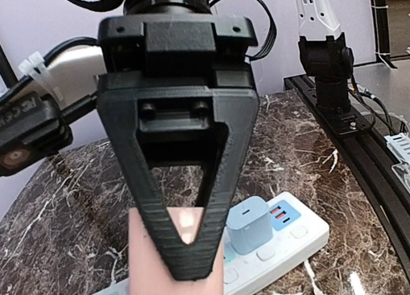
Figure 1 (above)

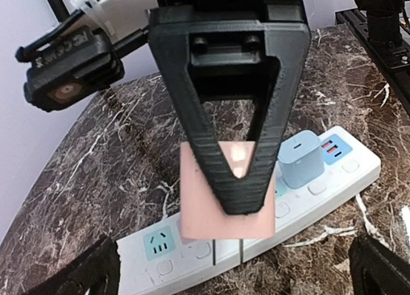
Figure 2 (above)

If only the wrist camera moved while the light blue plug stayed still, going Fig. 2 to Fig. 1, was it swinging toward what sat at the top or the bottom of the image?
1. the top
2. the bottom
1
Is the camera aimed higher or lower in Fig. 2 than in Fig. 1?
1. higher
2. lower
2
